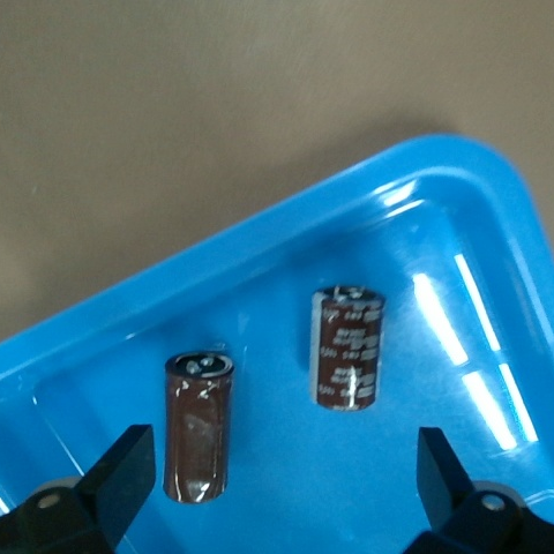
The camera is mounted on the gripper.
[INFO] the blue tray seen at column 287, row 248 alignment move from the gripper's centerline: right 0cm, then up 7cm
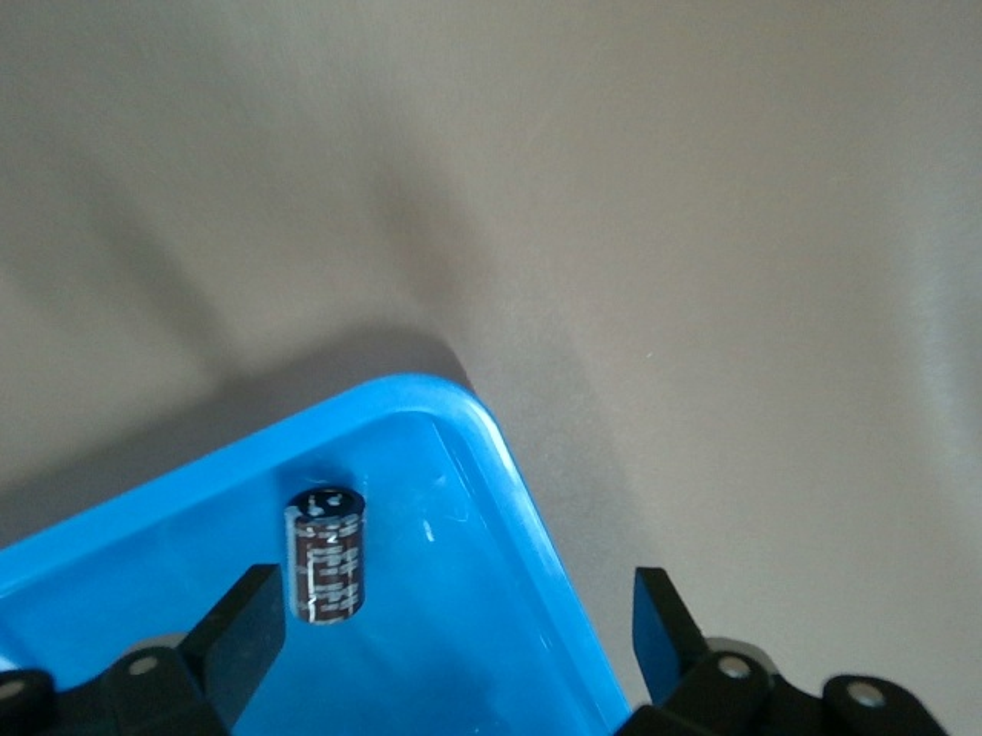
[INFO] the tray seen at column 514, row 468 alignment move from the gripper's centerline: right 2cm, then up 2cm
